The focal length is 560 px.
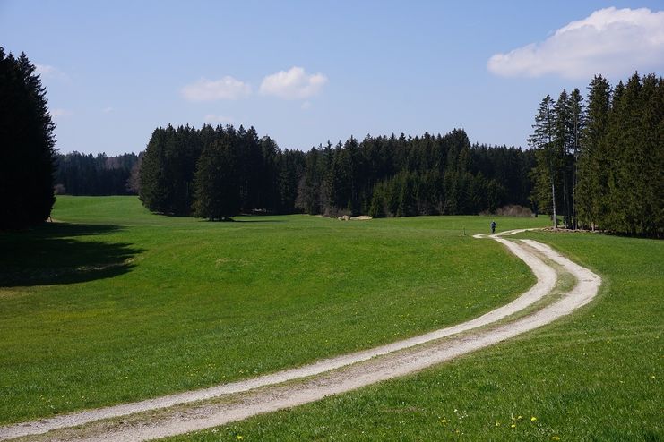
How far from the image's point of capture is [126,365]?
68.3ft

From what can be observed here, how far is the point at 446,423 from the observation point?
11.0 meters

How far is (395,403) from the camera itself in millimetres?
12805

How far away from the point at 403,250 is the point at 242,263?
14321 mm

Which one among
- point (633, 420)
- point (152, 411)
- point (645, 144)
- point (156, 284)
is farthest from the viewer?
point (645, 144)

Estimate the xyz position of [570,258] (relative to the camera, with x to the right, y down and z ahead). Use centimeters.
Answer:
(1883, 294, 4422)

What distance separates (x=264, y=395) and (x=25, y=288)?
119ft

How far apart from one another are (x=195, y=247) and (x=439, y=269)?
2515 cm

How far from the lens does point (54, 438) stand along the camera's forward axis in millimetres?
12836

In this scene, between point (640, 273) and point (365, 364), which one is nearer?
point (365, 364)

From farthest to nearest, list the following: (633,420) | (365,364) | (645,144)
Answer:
(645,144) > (365,364) > (633,420)

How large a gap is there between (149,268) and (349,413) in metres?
41.3

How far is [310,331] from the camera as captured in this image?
24484 millimetres

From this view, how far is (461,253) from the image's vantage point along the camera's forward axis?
4731 centimetres

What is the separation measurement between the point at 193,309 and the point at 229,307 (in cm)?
232

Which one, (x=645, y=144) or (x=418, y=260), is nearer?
(x=418, y=260)

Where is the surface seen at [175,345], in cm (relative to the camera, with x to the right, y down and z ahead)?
(-681, 543, 2430)

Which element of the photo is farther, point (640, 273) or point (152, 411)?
point (640, 273)

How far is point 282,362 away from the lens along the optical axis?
1900 centimetres

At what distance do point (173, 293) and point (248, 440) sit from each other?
32.7 meters

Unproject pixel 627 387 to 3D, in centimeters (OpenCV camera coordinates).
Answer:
(651, 368, 1232)

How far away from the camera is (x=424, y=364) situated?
1738 centimetres

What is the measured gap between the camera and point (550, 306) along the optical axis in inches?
1051
